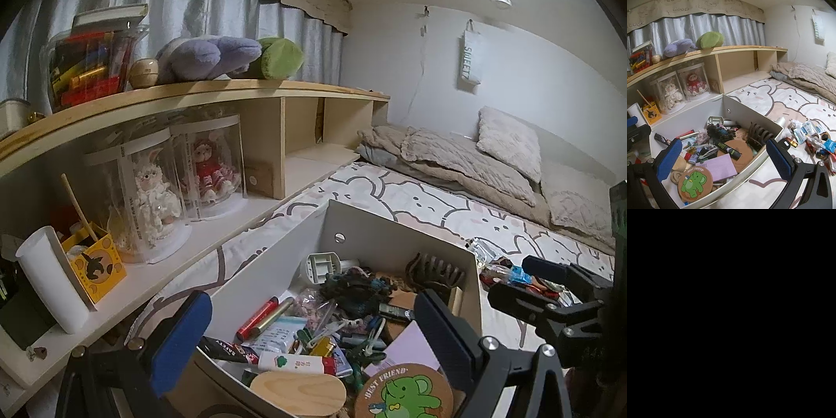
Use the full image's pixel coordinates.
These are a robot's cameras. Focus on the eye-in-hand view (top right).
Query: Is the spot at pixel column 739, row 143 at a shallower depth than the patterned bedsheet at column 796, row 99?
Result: Yes
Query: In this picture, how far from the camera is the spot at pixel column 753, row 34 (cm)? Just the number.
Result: 95.7
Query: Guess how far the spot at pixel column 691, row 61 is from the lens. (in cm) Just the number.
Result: 49.2
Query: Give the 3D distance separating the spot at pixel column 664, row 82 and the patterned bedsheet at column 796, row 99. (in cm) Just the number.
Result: 79.6
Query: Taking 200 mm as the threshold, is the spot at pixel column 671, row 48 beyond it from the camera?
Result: Yes
